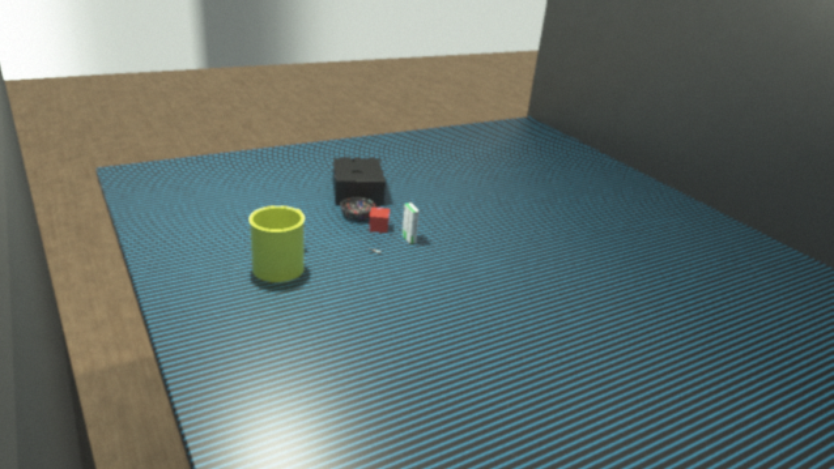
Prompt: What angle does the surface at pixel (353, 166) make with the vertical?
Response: 88°.

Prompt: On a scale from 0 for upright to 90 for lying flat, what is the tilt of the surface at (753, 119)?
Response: 0°.

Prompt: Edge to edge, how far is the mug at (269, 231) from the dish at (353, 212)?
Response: 11.7 cm.

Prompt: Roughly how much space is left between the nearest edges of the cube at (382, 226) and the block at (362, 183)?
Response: 6.6 cm.

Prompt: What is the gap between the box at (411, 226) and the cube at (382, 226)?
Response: 2.7 cm.

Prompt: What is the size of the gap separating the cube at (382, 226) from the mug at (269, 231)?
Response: 12.5 cm.

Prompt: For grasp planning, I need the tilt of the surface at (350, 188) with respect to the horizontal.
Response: 90°.

